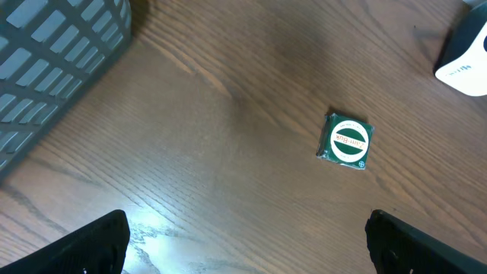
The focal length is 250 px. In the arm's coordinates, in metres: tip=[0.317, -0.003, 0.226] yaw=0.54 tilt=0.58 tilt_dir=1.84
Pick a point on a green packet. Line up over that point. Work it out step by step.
Green packet: pixel (345, 138)
Where the gripper would land: (213, 180)
Gap right in the picture ≈ 0.174 m
Gap up in the picture ≈ 0.059 m
Picture right, in the arm's axes = (cos(yaw), sin(yaw)) = (cos(0.54), sin(0.54)) = (0.858, 0.514)
Picture up, in the arm's axes = (-sin(yaw), cos(yaw)) = (-0.514, 0.858)
Move = gap right × picture right + gap up × picture up = 0.174 × (0.858, 0.514) + 0.059 × (-0.514, 0.858) = (0.119, 0.140) m
New position = tip + move = (0.317, -0.003) + (0.119, 0.140) = (0.436, 0.137) m
Length of the move = √(0.119² + 0.140²) = 0.184 m
Lined up before moving (within 0.02 m)? 0.184 ≥ 0.02, so no
